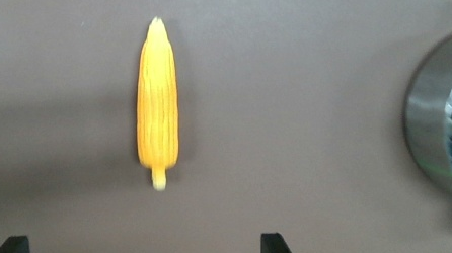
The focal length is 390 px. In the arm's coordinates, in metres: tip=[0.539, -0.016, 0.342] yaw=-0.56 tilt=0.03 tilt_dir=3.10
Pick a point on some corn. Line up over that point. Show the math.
Corn: pixel (157, 106)
Going straight down, the gripper lands at: (167, 114)
Error right in the picture ≈ -0.011 m
Error up in the picture ≈ 0.010 m
Picture right, in the arm's axes = (cos(yaw), sin(yaw)) = (cos(-0.56), sin(-0.56)) = (0.847, -0.531)
Picture up, in the arm's axes = (-sin(yaw), cos(yaw)) = (0.531, 0.847)
Move = error right × picture right + error up × picture up = -0.011 × (0.847, -0.531) + 0.010 × (0.531, 0.847) = (-0.004, 0.014) m
New position = tip + move = (0.539, -0.016) + (-0.004, 0.014) = (0.535, -0.002) m
Length of the move = √((-0.004)² + 0.014²) = 0.015 m
Already lined up (within 0.02 m)? 0.015 < 0.02, so yes
